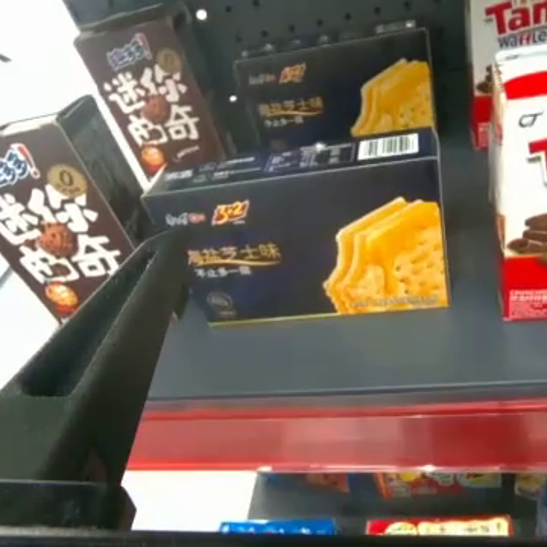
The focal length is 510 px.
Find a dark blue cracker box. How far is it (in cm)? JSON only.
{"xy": [342, 90], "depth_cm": 41.5}
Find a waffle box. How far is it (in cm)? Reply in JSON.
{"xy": [312, 221], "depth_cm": 27.2}
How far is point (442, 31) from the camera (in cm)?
41.5
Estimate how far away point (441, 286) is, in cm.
29.6
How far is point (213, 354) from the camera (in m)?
0.32
